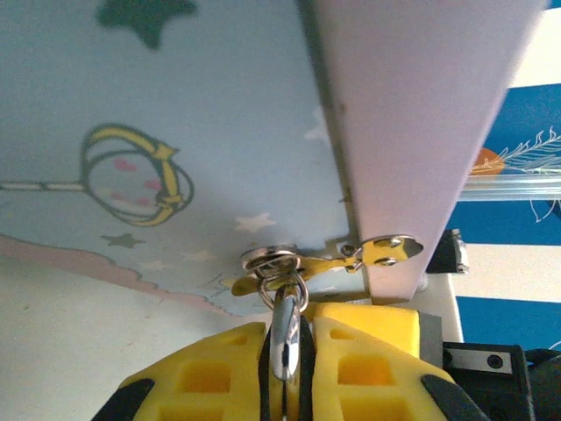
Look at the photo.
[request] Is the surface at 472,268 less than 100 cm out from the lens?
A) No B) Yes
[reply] B
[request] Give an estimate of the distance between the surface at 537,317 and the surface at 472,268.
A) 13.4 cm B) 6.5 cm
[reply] A
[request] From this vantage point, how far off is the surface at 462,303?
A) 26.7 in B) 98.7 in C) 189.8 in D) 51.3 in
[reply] A
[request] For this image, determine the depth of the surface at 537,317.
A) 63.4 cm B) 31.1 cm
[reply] A
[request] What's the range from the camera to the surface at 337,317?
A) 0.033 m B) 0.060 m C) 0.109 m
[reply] C
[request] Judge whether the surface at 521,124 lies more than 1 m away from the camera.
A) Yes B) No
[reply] B
